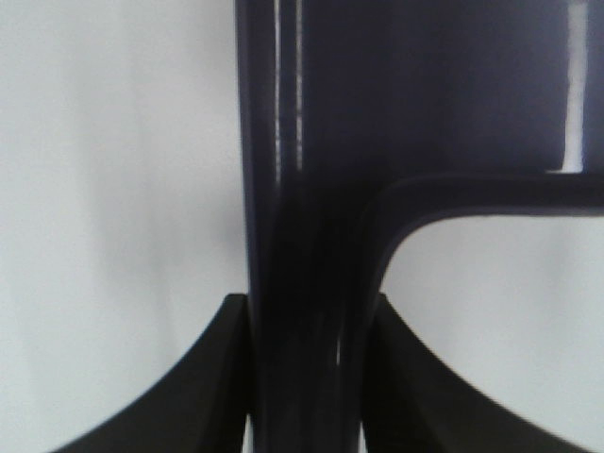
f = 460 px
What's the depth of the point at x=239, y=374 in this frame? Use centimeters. 9.4 centimeters.
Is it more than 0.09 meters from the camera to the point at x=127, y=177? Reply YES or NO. YES.
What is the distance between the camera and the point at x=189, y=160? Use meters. 0.170 meters.
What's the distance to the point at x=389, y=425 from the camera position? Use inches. 3.3 inches.
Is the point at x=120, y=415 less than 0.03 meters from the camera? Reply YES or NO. NO.
